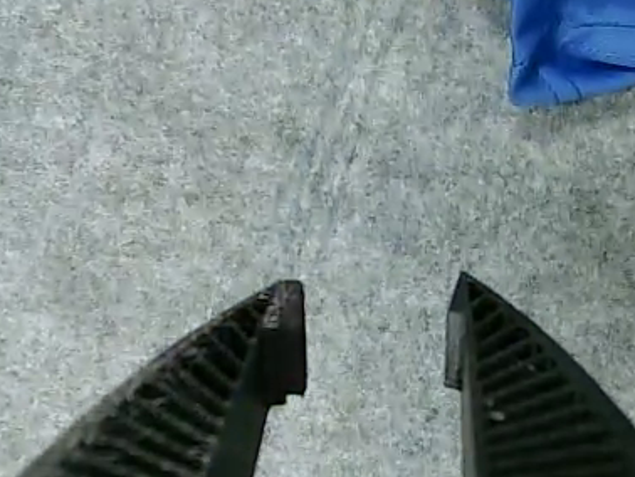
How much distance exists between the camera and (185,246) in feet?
0.79

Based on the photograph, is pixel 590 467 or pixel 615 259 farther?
pixel 615 259

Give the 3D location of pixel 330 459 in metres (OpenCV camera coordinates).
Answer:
(0.004, 0.065, 0.232)

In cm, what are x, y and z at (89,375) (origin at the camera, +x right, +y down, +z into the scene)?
(-7.2, 4.3, 24.8)

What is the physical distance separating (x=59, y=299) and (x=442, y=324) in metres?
0.12

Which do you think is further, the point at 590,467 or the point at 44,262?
the point at 44,262

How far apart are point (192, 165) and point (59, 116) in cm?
4.8

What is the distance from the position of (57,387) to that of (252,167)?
95 millimetres

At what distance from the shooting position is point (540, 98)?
0.682 ft

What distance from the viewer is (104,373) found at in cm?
24.7

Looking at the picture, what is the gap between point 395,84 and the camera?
0.736 feet

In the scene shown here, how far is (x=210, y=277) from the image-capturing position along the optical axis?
23.9 cm

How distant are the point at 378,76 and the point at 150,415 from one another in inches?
5.91

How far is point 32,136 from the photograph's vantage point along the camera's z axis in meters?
0.25

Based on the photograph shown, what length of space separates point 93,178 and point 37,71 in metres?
0.04

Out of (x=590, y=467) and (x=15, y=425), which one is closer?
(x=590, y=467)

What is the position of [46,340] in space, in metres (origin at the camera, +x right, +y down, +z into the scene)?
(-0.087, 0.032, 0.251)

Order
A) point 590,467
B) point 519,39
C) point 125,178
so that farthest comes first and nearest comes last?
point 125,178 > point 519,39 > point 590,467

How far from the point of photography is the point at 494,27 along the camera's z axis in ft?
0.72

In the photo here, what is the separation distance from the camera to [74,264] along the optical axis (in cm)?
24.8

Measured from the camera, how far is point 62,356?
250mm

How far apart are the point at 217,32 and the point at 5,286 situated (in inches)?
4.23

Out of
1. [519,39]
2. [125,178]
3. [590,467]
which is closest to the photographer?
[590,467]
